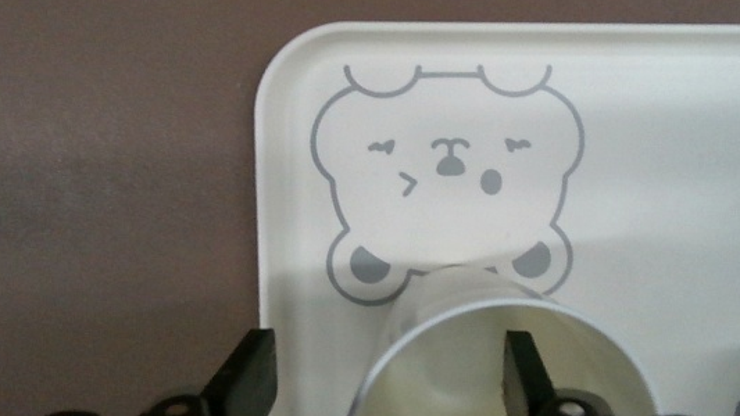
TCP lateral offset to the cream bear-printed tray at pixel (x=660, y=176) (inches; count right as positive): 4.1
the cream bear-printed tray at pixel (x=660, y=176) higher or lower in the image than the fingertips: higher
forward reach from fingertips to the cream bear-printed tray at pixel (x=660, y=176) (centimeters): 5.1
